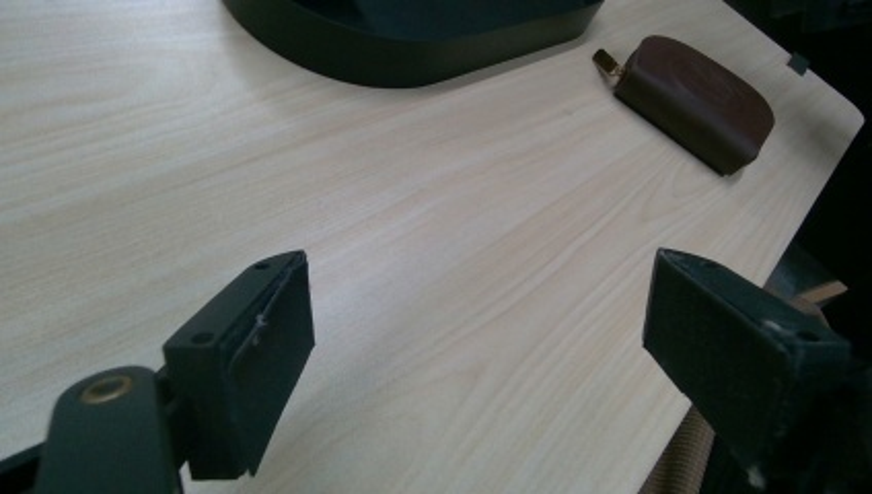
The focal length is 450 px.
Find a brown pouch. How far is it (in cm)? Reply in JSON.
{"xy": [677, 87], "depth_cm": 28.9}
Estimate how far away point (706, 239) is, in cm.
25.7
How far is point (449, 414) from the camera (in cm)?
15.4
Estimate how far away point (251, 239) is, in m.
0.164
